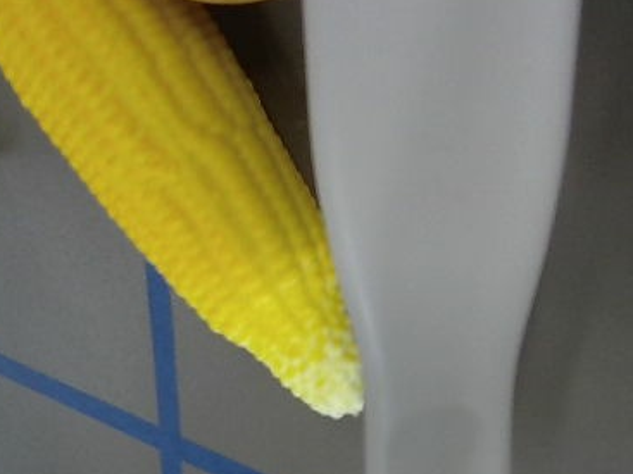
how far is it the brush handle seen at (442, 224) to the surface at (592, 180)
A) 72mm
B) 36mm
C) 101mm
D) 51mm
A
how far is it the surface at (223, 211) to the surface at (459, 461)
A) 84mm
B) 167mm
A
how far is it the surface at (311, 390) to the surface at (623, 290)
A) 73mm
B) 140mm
A
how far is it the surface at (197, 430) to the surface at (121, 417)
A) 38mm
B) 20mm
A
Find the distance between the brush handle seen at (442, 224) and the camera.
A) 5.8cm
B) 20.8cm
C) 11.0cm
C
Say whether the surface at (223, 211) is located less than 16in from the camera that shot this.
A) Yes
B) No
A
